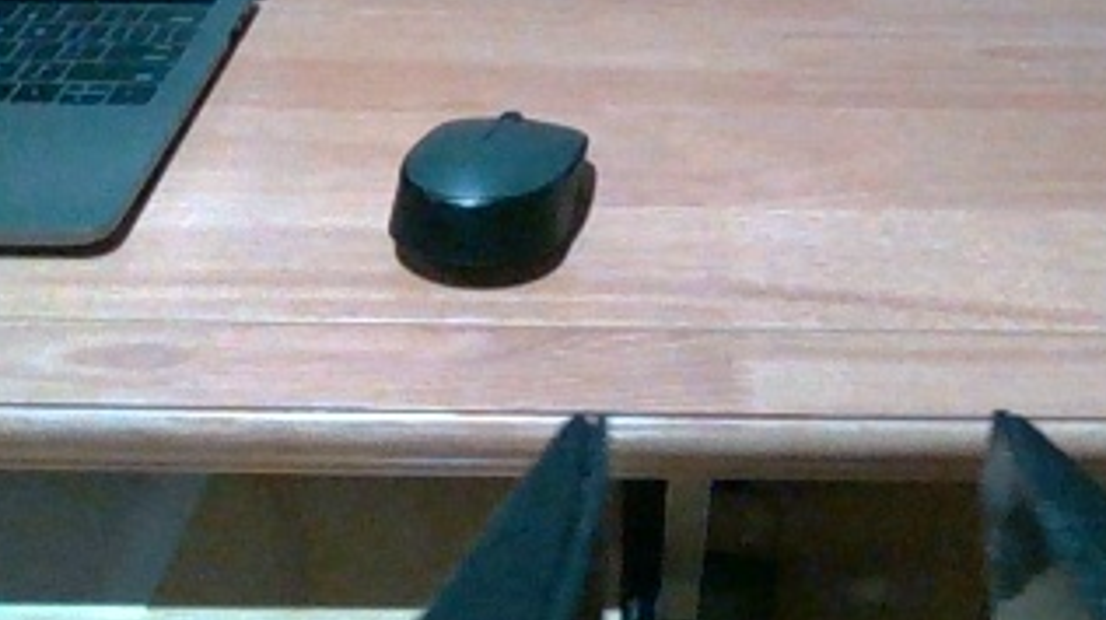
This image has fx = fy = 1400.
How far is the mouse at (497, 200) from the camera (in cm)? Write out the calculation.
Actual size: about 6.2 cm
Opposite edges: (401, 182), (583, 218)
Size in the image = sqrt((583 - 401)^2 + (218 - 182)^2) = 186 px
Depth = focal length * actual size / size in the image = 1400 * 6.2 / 186 = 46.7 cm
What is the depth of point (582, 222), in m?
0.49
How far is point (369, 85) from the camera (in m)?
0.57
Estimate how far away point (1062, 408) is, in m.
0.40
